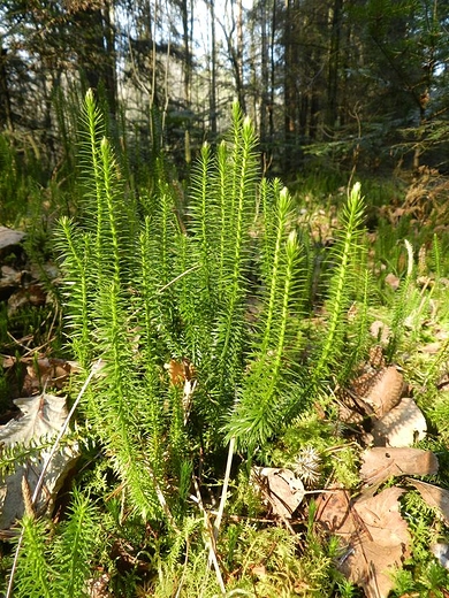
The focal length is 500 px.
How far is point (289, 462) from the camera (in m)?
0.247
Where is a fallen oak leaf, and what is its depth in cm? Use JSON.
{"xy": [367, 536], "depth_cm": 22.9}
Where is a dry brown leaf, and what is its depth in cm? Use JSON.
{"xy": [396, 464], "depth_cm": 24.9}
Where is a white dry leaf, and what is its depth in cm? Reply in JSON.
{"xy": [401, 426], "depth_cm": 27.8}
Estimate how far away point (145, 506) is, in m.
0.213
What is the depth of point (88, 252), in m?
0.223
